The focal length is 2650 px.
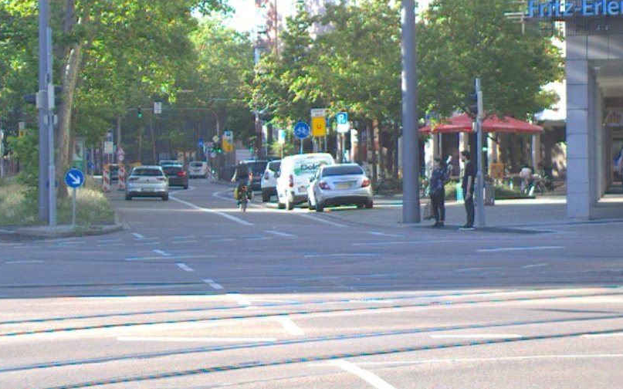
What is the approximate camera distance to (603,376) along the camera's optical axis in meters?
18.7

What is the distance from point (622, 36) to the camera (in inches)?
2542

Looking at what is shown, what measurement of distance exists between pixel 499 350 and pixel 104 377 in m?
3.69

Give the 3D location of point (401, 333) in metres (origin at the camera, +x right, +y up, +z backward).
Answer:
(0.81, -1.25, -23.94)

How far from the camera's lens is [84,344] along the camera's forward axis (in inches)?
879

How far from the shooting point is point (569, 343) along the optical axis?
22136 millimetres

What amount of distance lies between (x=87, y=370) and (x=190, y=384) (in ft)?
5.63

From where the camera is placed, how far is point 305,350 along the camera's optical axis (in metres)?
21.6

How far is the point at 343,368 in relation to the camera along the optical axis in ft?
65.6

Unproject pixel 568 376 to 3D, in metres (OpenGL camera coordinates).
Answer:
(1.81, -1.27, -18.66)

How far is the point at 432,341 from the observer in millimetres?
22719

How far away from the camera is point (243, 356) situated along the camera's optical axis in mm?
21199

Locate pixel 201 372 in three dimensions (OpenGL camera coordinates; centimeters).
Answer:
(-83, -134, -1997)

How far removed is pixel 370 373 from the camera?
63.4 ft
